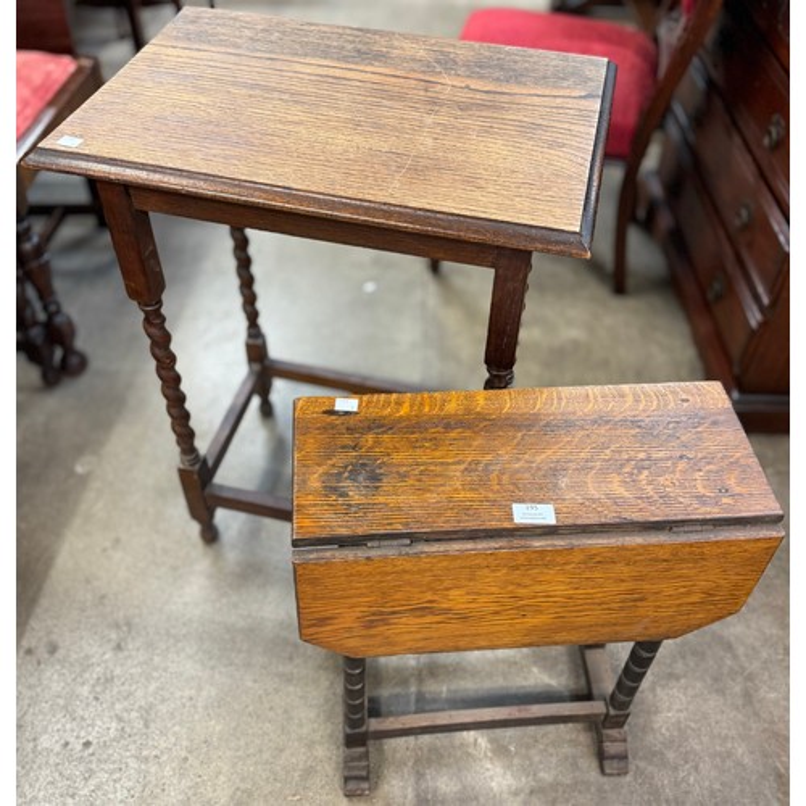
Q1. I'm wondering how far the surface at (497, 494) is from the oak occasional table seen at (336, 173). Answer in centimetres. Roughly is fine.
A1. 38 cm

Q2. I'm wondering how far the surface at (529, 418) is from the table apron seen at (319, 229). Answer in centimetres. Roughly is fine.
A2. 31 cm

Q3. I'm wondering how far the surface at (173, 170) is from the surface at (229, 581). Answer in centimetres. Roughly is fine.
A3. 67 cm

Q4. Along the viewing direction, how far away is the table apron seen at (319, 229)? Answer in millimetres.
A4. 1282 mm

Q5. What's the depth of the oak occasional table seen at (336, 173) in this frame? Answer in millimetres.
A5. 1251 mm

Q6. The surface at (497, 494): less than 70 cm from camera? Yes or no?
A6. no

